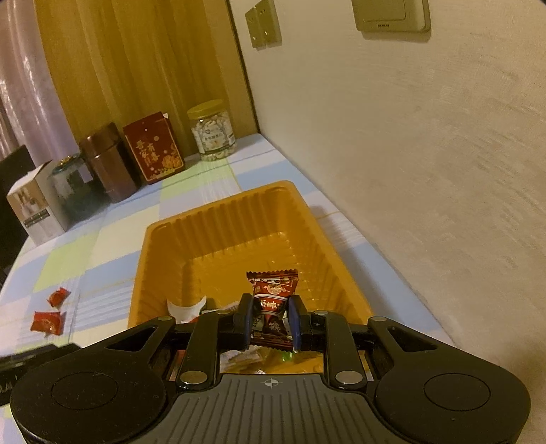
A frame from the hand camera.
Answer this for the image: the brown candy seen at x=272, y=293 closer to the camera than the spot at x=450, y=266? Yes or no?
yes
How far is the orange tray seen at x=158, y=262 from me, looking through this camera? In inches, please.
12.4 inches
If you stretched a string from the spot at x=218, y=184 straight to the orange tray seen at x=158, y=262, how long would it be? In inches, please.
10.1 inches
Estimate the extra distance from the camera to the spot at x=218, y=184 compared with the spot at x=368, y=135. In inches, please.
11.1 inches
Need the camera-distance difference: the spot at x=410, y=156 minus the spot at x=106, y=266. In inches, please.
-8.2 inches
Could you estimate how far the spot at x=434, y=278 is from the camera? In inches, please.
8.5 inches
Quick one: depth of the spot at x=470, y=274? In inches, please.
6.6 inches
